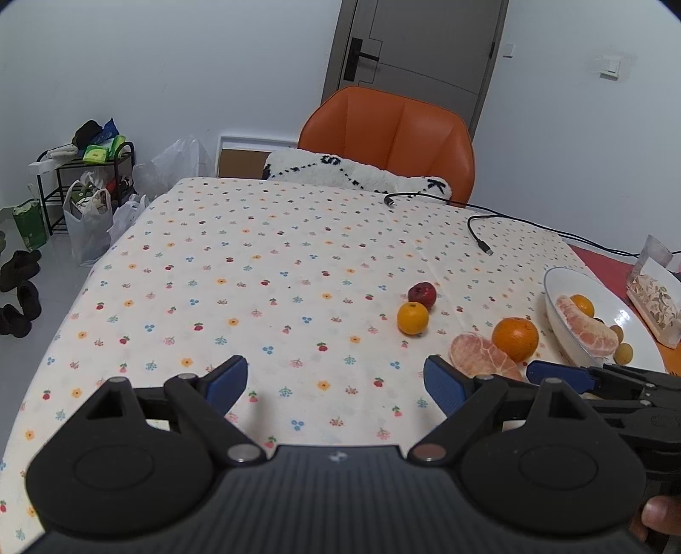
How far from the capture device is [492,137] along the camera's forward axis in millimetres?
1411

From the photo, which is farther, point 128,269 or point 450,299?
point 450,299

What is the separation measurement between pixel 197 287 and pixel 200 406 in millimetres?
183

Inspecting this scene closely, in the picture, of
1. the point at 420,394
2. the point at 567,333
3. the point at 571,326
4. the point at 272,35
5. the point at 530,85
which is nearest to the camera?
the point at 420,394

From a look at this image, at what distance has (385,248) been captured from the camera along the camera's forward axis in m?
0.345

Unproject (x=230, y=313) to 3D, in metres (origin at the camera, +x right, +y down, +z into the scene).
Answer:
(-0.080, 0.022, 0.225)

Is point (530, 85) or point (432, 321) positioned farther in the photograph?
point (530, 85)

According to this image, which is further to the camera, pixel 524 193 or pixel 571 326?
pixel 524 193

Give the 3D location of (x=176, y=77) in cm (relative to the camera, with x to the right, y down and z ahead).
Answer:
(-81.5, -104.3, 119.4)

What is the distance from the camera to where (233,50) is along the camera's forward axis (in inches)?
46.24

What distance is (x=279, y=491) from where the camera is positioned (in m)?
0.046

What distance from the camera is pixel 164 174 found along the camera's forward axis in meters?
1.256

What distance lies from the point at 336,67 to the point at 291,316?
4.986 ft

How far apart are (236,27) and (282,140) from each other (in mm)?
676

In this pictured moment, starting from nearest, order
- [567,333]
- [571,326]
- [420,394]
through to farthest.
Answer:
[420,394] < [567,333] < [571,326]

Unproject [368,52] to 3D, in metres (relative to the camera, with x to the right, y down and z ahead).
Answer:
(0.151, -1.149, 1.258)

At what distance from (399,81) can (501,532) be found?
1744mm

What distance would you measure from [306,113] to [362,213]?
130.5 centimetres

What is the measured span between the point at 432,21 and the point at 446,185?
1.200 meters

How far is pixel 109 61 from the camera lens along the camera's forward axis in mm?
1017

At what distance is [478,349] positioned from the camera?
21.8 cm

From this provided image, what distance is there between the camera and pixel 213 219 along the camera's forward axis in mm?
329

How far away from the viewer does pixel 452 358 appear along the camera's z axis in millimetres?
225
